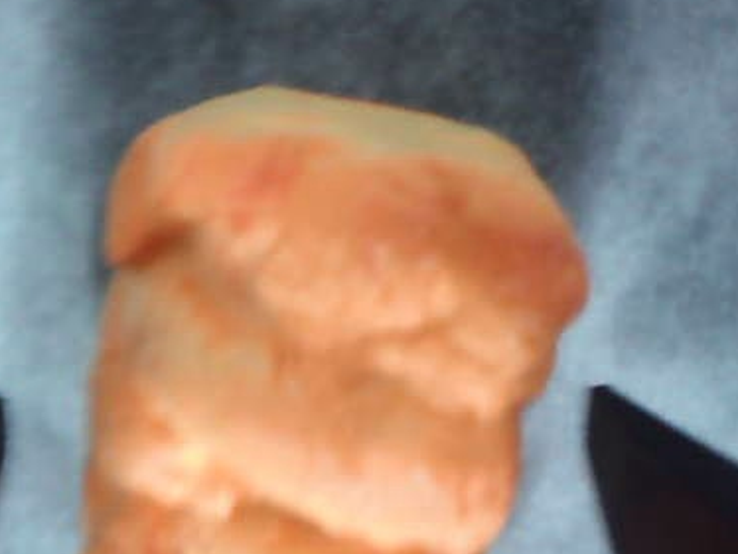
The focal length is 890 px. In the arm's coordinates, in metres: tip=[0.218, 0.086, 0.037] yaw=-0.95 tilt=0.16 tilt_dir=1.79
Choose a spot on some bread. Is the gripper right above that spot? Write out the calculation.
Bread: at (328, 405)
Where the gripper would land: (301, 417)
Gap right in the image ≈ 0.007 m
Gap up in the image ≈ 0.020 m
Image right, in the arm's axes = (cos(yaw), sin(yaw)) = (cos(-0.95), sin(-0.95)) = (0.582, -0.813)
Image up, in the arm's axes = (-sin(yaw), cos(yaw)) = (0.813, 0.582)
Move = gap right * image right + gap up * image up = 0.007 * (0.582, -0.813) + 0.020 * (0.813, 0.582) = (0.020, 0.006) m
Goal = tip + move = (0.218, 0.086) + (0.020, 0.006) = (0.238, 0.092) m
Distance to move = sqrt(0.020^2 + 0.006^2) = 0.021 m
Lined up (within 0.02 m)? 0.021 >= 0.02, so no
